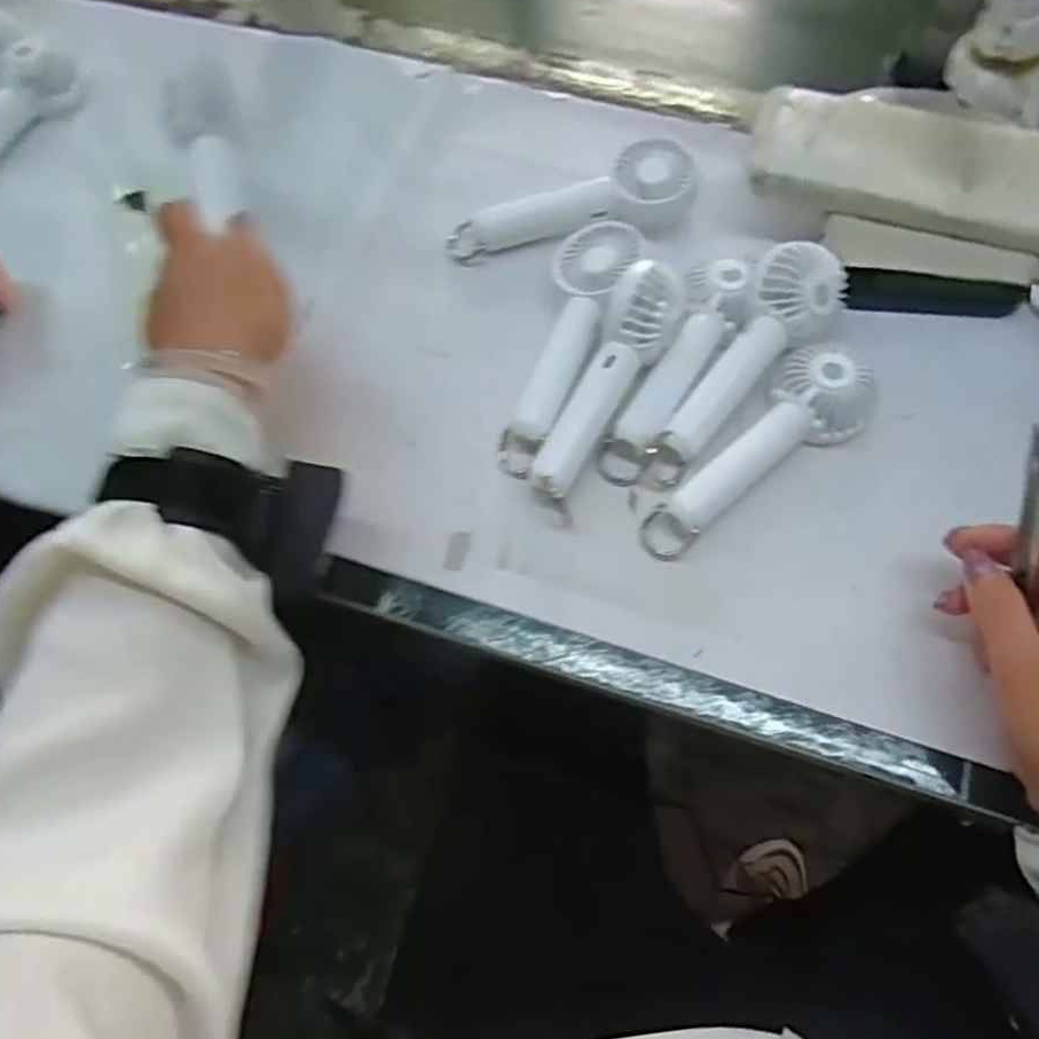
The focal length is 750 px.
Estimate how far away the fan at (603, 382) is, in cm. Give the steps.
Edge pixels: (666, 264), (554, 503)
Physical span ≈ 15.0 cm
Span in the image = sqrt((666 - 554)^2 + (503 - 264)^2) = 264 px
Depth = focal length * physical span / span in the image = 750 * 15.0 / 264 = 42.6 cm
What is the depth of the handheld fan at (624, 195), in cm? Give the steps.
Edge pixels: (458, 261), (693, 158)
Physical span ≈ 16.7 cm
Span in the image = sqrt((693 - 458)^2 + (261 - 158)^2) = 257 px
Depth = focal length * physical span / span in the image = 750 * 16.7 / 257 = 48.7 cm
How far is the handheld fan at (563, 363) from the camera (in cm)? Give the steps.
Edge pixels: (626, 223), (500, 469)
Physical span ≈ 16.6 cm
Span in the image = sqrt((626 - 500)^2 + (469 - 223)^2) = 276 px
Depth = focal length * physical span / span in the image = 750 * 16.6 / 276 = 45.1 cm
